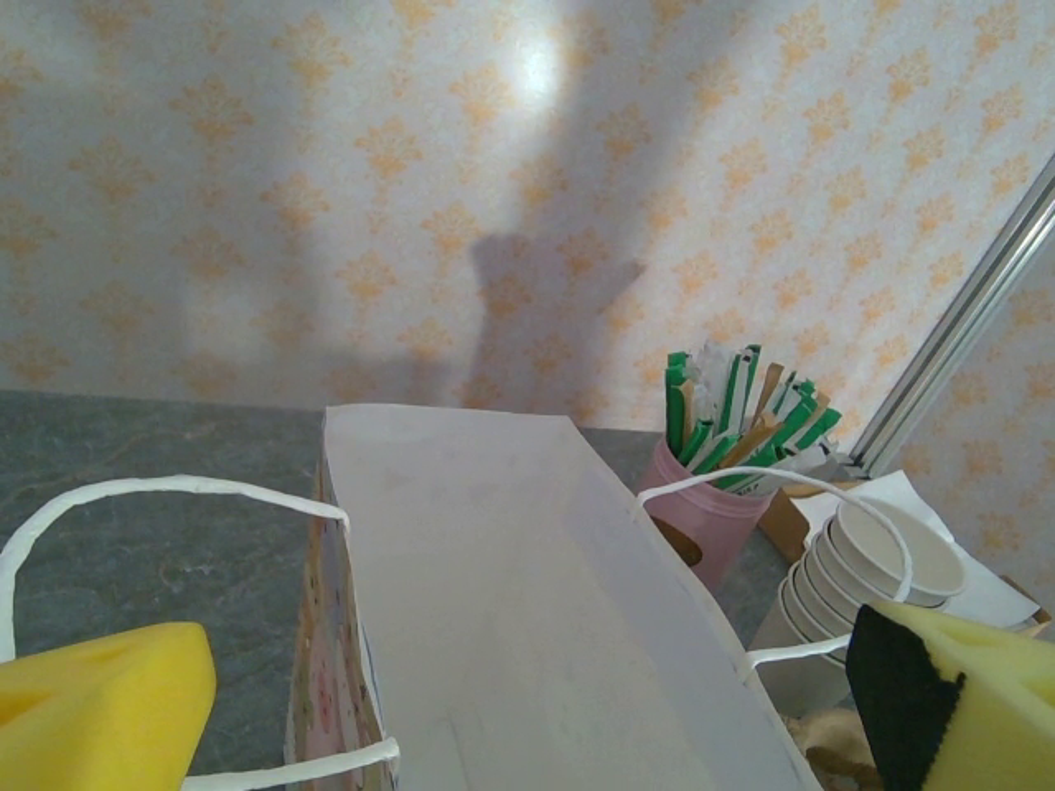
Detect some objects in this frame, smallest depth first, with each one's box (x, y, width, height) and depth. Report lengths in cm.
white paper cup: [829, 501, 137, 105], 41.6 cm
white paper cup: [799, 545, 61, 78], 44.6 cm
white paper cup: [788, 559, 64, 77], 45.7 cm
white paper cup: [750, 580, 99, 137], 47.5 cm
pink cup: [638, 440, 135, 152], 51.7 cm
cardboard box: [758, 481, 102, 83], 70.9 cm

